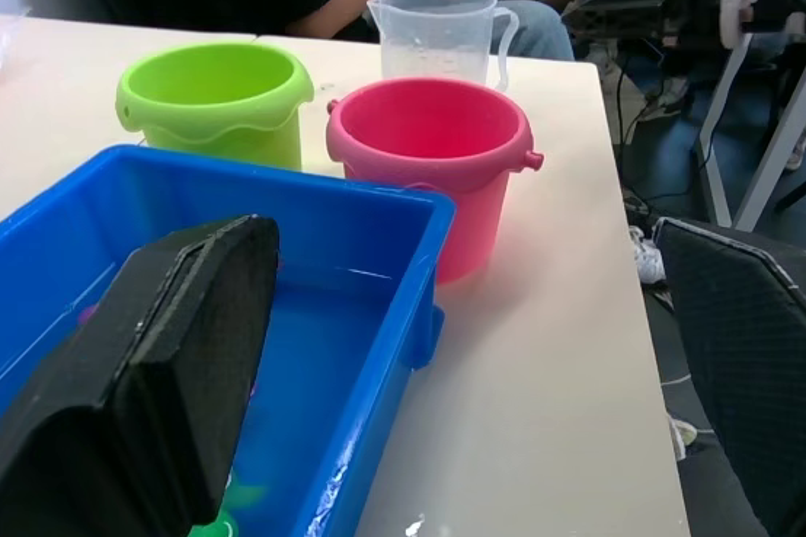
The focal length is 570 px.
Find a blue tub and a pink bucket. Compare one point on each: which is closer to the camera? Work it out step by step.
Blue tub: at (111, 201), depth ≈ 30.1 cm
Pink bucket: at (451, 136), depth ≈ 36.1 cm
Compare the depths: 30.1 < 36.1
Answer: blue tub
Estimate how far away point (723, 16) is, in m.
0.318
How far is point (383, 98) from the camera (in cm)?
34.7
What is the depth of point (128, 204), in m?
0.311
